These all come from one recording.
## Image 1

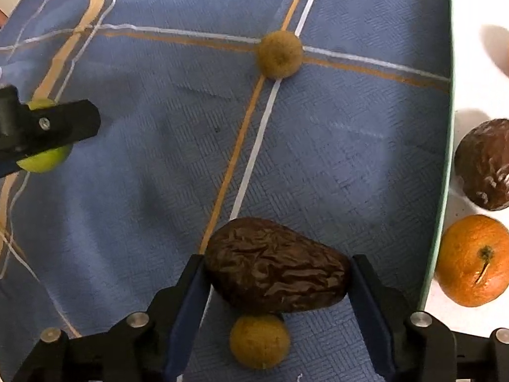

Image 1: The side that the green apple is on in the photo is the left.
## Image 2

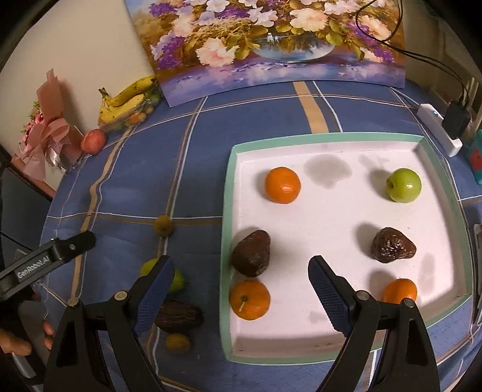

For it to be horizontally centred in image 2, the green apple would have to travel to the left.
